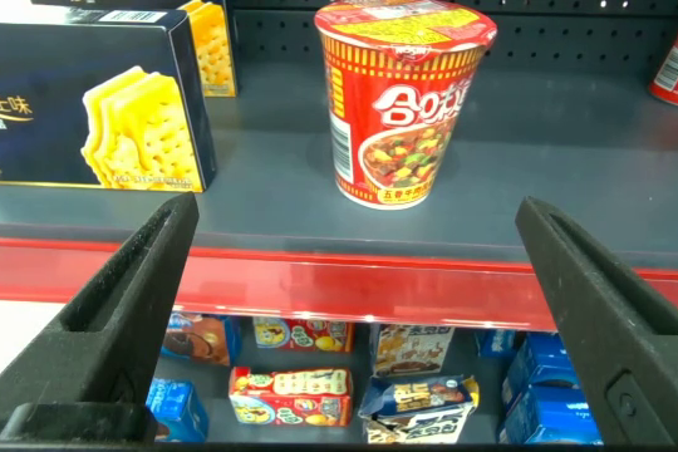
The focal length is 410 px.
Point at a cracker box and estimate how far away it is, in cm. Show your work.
Location: (295, 397)
Edge pixels: (230, 396), (350, 397)
Span in the image = √((350 − 230)² + (397 − 396)²) = 120 px
True span ≈ 14.8 cm
Depth = focal length × true span ÷ span in the image = 410 × 14.8 ÷ 120 = 50.6 cm
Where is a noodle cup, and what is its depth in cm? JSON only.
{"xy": [404, 48], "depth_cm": 18.0}
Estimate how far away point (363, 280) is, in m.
0.232
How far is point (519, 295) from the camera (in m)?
0.229
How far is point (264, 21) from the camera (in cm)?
42.7
